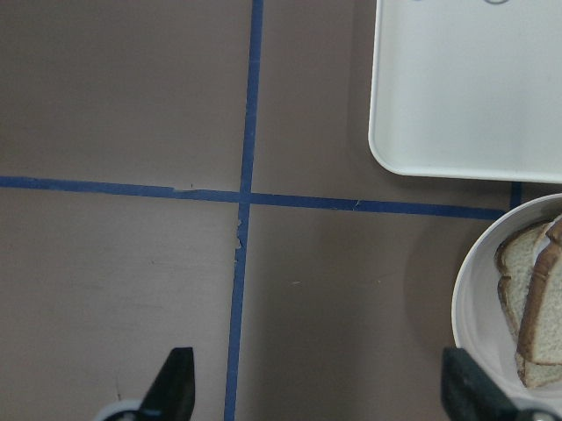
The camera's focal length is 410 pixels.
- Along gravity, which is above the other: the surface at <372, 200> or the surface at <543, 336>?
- the surface at <543, 336>
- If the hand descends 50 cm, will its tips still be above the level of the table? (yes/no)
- no
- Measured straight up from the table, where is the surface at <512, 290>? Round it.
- 2 cm
